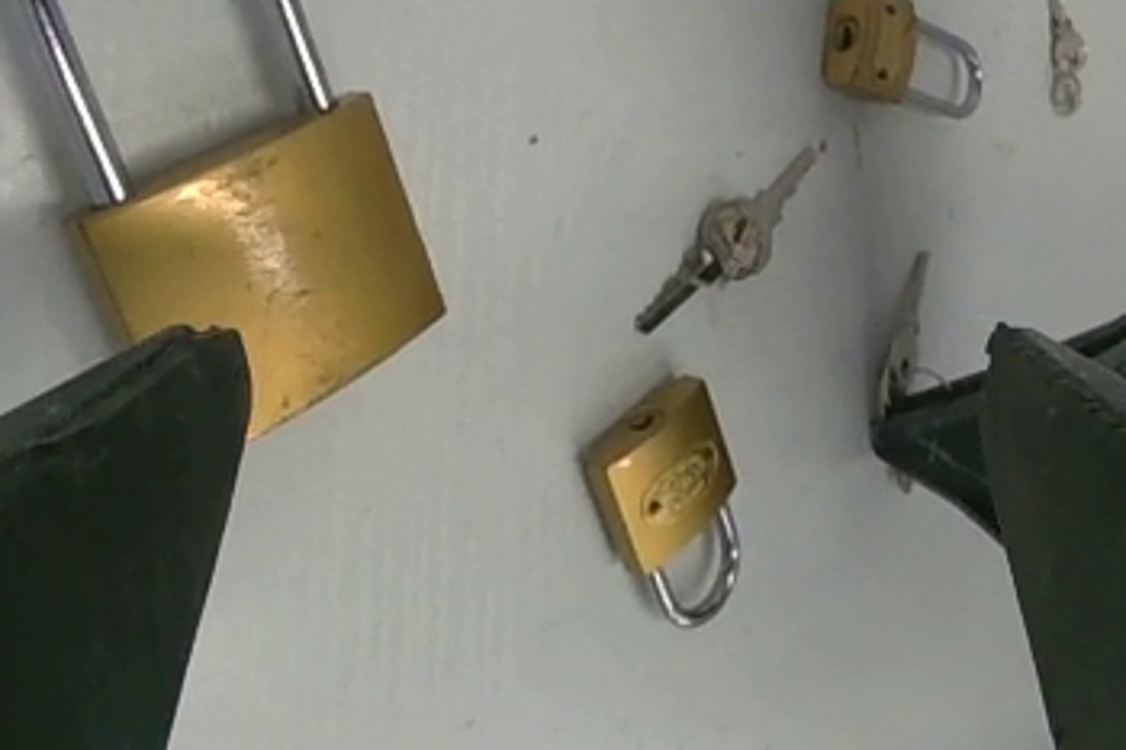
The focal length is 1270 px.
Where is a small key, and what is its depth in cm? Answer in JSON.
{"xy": [738, 230], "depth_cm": 31.1}
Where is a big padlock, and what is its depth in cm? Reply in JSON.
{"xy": [278, 239], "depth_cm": 20.9}
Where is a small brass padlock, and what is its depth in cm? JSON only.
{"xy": [657, 471], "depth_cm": 28.4}
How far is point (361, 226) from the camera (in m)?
0.221
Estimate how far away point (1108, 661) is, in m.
0.110
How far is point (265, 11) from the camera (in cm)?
22.2
